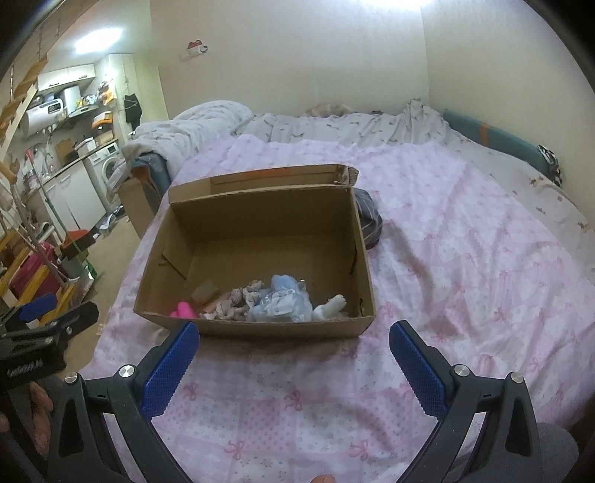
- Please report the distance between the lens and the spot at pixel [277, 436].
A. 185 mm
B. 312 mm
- A. 185 mm
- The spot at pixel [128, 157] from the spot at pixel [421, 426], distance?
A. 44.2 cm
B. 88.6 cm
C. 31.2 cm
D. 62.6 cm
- B. 88.6 cm
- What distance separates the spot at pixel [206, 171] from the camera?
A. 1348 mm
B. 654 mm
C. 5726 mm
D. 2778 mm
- B. 654 mm
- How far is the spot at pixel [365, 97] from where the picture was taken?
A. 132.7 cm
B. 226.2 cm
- A. 132.7 cm
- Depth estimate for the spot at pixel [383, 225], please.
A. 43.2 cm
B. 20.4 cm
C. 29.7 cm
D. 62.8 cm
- A. 43.2 cm
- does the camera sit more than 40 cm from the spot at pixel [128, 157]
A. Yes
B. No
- A. Yes
